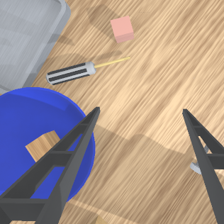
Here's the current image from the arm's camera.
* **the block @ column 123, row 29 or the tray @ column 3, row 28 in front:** The block.
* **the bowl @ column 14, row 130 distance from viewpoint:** 268 millimeters.
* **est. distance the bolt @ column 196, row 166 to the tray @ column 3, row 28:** 354 millimeters.
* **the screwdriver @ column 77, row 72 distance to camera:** 229 millimeters.
